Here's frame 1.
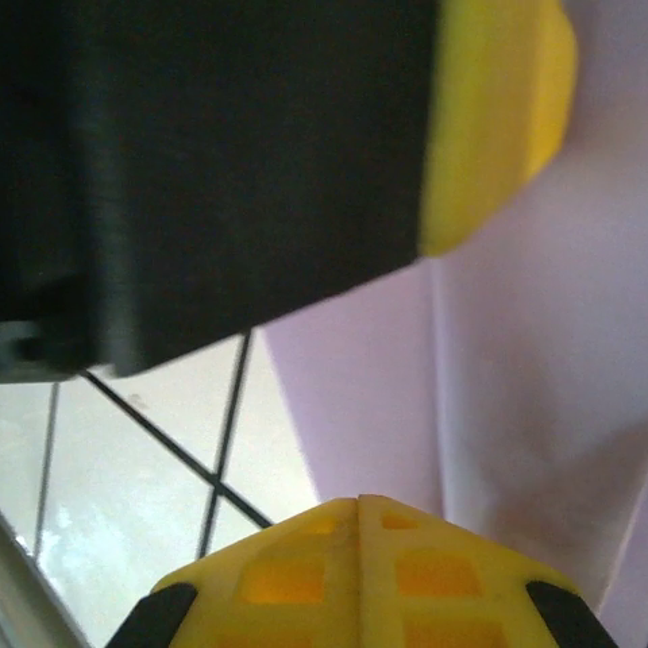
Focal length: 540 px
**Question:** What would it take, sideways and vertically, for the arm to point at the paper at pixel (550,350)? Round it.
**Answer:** Right by 3 centimetres, then up by 3 centimetres

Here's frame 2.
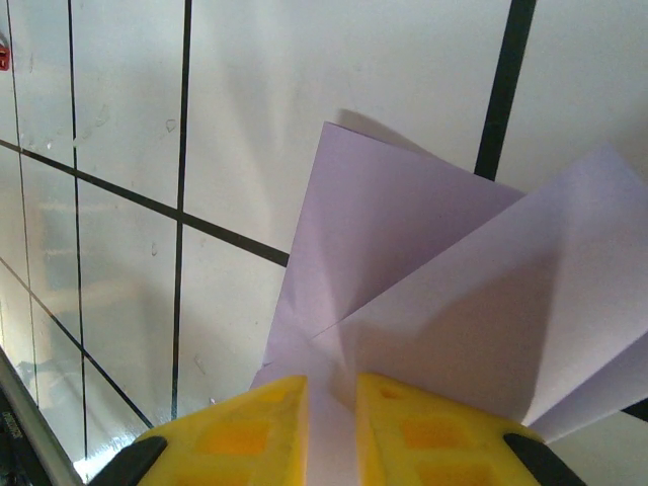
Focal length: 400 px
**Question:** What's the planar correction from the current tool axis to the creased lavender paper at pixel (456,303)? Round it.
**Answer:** Right by 2 centimetres, then up by 3 centimetres

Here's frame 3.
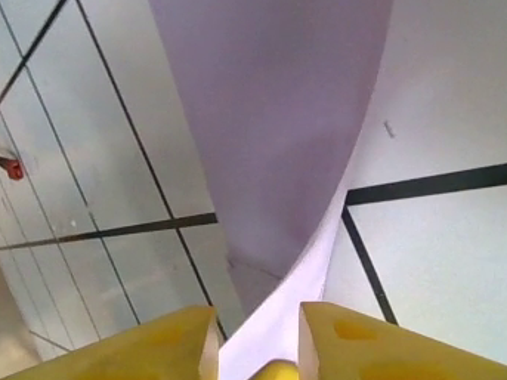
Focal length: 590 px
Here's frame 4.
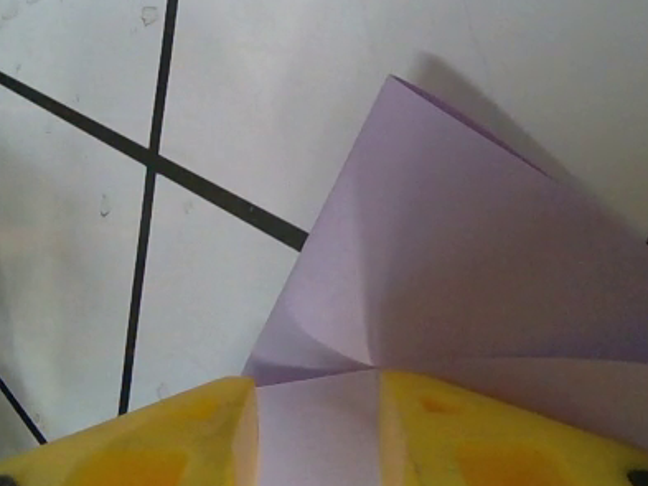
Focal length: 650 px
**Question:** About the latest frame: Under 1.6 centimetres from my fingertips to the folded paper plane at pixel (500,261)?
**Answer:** No

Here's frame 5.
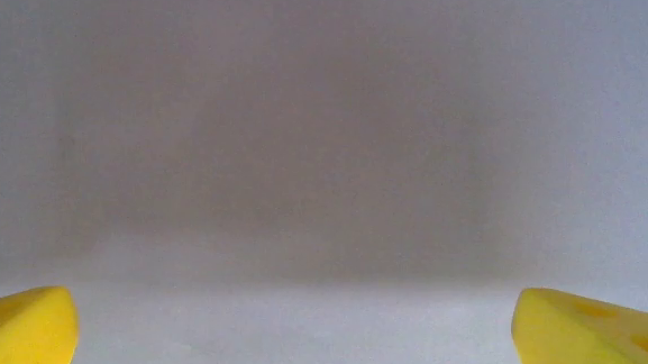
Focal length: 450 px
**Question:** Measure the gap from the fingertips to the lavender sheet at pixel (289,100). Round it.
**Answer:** Roughly 5 centimetres

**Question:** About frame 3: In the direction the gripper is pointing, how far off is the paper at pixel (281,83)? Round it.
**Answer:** Roughly 7 centimetres

